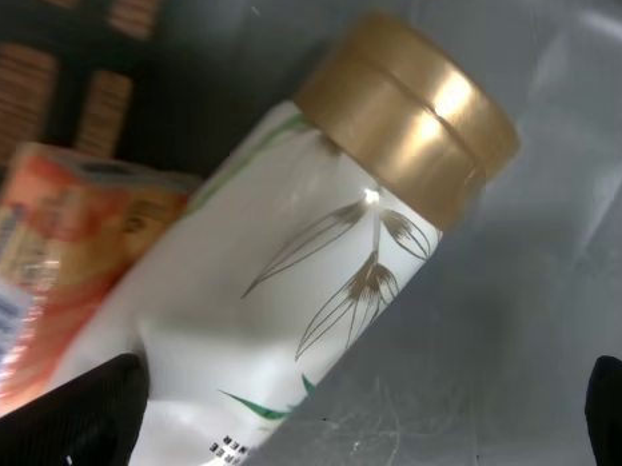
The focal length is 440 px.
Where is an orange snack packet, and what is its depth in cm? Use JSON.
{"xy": [31, 279], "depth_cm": 8.9}
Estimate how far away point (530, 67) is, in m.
0.124
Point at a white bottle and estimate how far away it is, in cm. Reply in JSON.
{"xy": [291, 279], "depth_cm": 8.5}
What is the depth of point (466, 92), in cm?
8.1
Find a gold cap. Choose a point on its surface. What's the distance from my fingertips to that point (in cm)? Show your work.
Where the fingertips would meet: at (354, 380), depth ≈ 9.5 cm
Gold cap: at (411, 107), depth ≈ 8.0 cm
Ahead = object depth - fingertip depth = 8.0 - 9.5 = -1.5 cm
Right of the fingertips ≈ 1.1 cm
Down from the fingertips ≈ -5.6 cm
Distance = √(ahead² + right² + down²) = √((-1.5)² + 1.1² + (-5.6)²) = 5.9 cm
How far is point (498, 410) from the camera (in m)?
0.138
